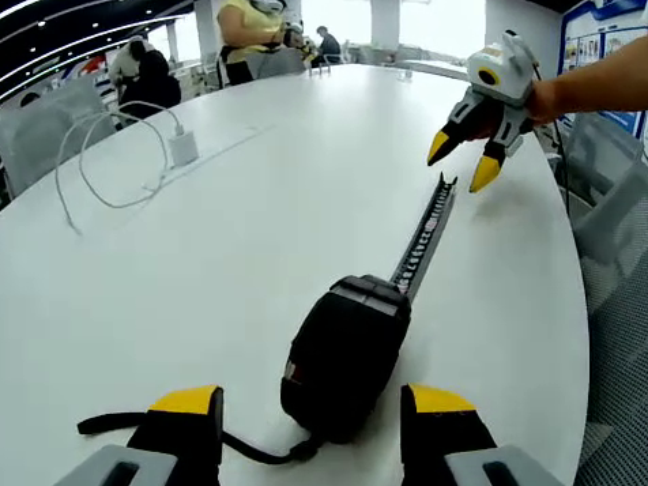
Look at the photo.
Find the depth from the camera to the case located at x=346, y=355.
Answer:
Approx. 109 mm.
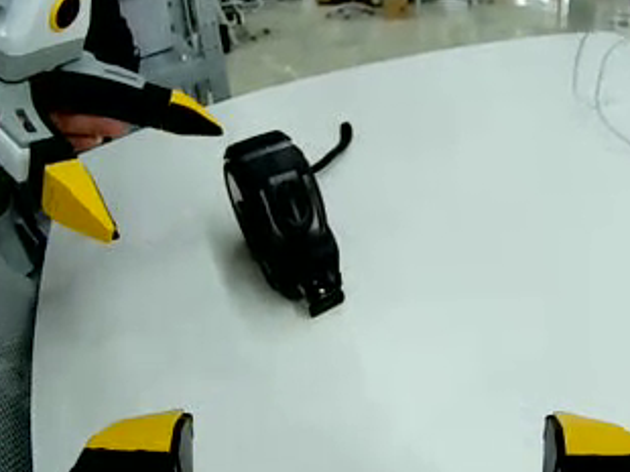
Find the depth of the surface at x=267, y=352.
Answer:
Approx. 236 mm.
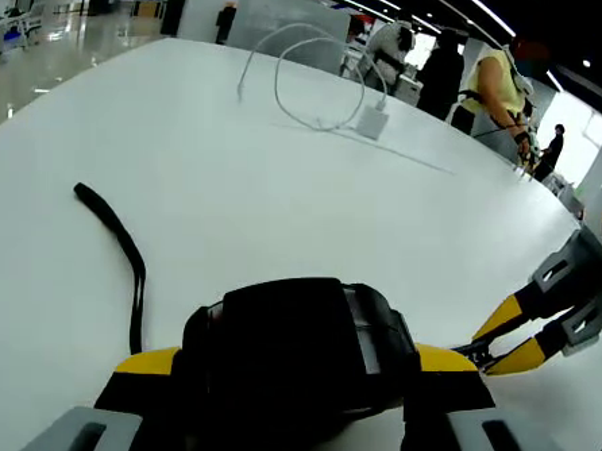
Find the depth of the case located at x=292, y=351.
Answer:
Approx. 71 mm.
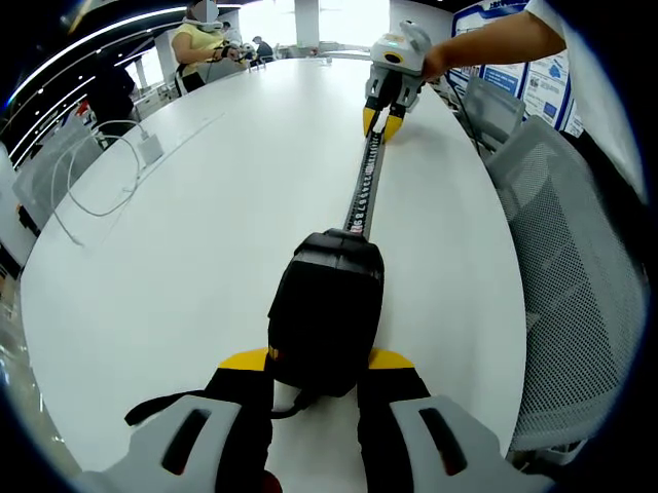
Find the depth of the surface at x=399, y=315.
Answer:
Approx. 158 mm.
